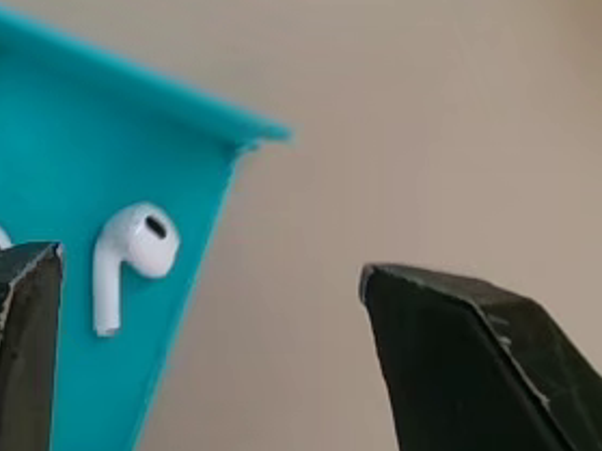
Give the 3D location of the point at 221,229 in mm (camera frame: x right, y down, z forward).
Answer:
(-19, 1, 200)

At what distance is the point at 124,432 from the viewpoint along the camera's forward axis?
0.627ft

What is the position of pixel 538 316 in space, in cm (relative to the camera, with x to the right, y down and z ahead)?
(2.1, 0.8, 8.2)

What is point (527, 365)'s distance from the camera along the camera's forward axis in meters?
0.075

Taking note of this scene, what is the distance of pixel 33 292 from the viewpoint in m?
0.081

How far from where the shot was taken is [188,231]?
195mm

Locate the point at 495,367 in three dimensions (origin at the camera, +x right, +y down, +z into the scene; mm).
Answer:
(16, 12, 76)

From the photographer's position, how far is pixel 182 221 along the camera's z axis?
0.195 meters

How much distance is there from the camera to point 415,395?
9.2 centimetres

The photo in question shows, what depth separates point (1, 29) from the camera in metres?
0.161

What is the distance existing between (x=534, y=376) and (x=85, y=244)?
0.431 ft

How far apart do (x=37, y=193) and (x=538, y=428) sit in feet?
0.446

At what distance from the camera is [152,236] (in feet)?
0.618

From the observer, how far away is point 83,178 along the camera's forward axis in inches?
7.29
